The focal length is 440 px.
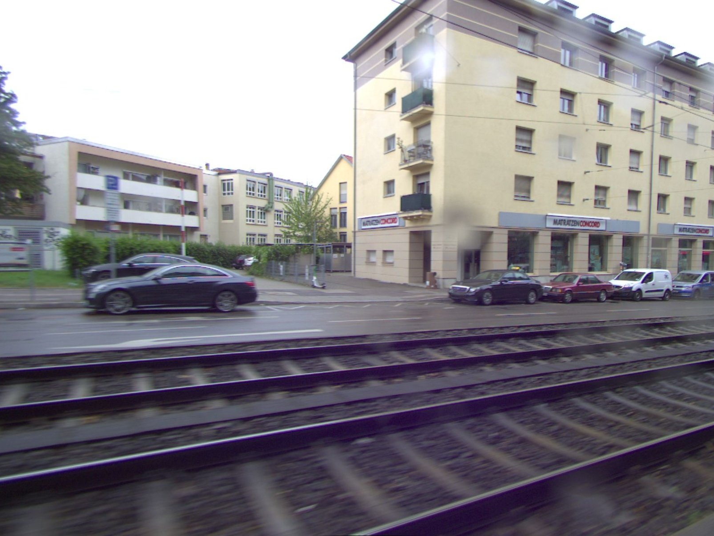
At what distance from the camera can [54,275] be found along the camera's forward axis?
21.9 metres

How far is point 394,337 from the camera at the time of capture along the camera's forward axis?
413 inches

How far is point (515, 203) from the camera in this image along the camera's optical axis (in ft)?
85.2

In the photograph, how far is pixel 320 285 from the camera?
2188 centimetres

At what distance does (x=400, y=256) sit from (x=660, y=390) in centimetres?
2093

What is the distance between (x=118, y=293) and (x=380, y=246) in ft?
62.4

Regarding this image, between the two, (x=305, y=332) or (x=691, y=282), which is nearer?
(x=305, y=332)

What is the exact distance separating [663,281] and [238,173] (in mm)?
44072

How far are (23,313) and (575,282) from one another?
21.9m

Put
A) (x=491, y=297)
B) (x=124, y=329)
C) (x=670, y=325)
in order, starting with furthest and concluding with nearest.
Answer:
1. (x=491, y=297)
2. (x=670, y=325)
3. (x=124, y=329)

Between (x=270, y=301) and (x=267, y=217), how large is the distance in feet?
139

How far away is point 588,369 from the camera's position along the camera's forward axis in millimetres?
7303

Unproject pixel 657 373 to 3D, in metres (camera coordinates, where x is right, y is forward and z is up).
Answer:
(5.00, 7.13, -1.69)

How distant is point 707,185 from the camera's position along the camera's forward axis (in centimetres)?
3607

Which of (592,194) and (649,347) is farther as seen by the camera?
(592,194)

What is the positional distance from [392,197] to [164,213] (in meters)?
29.3

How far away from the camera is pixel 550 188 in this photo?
89.5ft

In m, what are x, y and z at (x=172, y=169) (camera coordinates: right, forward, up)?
(-20.09, 49.00, 10.41)

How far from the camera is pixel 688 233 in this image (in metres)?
35.7

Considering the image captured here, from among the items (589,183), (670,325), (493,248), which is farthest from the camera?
(589,183)

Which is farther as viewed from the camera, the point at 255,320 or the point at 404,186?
the point at 404,186

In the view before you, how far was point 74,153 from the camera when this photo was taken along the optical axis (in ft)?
131

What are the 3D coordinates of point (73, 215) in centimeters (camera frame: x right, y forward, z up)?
(-2427, 3870, 436)
